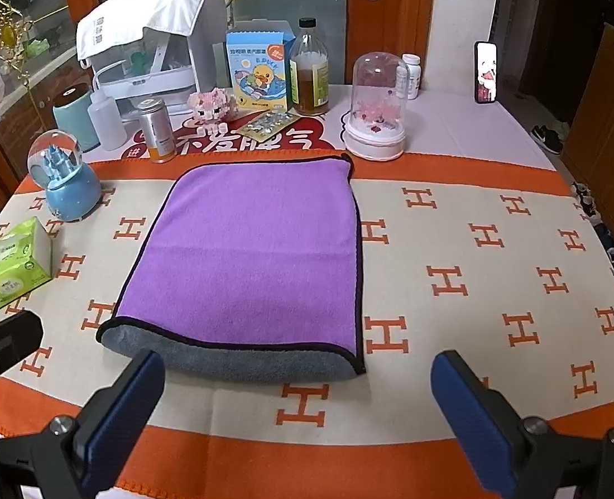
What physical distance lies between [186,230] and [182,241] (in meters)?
0.020

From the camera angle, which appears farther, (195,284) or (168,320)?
(195,284)

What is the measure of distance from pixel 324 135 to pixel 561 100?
2858 mm

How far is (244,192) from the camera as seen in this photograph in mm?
496

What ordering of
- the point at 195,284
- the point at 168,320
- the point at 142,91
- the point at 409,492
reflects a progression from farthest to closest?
1. the point at 142,91
2. the point at 195,284
3. the point at 168,320
4. the point at 409,492

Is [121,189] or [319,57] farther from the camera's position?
[319,57]

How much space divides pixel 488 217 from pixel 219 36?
66.7 cm

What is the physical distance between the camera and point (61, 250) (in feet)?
1.447

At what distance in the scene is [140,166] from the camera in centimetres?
56.4

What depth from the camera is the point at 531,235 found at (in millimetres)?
446

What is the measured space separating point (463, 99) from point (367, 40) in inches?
11.00

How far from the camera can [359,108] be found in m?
0.516

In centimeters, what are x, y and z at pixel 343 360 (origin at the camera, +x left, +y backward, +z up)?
(-3.5, -31.3, -10.5)

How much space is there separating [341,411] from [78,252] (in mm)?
431

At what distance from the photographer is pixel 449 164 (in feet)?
1.812

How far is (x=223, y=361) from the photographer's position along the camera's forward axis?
32.8 centimetres

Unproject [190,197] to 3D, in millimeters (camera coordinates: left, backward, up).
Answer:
(177, -493, 80)

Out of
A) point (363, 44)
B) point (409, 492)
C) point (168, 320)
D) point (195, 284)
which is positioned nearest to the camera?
point (409, 492)

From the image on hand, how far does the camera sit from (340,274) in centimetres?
40.4

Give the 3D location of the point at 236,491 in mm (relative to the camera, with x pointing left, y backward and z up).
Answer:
(64, -253, -223)

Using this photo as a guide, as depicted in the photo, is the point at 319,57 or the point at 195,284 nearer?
the point at 195,284

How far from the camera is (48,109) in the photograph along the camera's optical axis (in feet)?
4.281

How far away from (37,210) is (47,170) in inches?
5.51
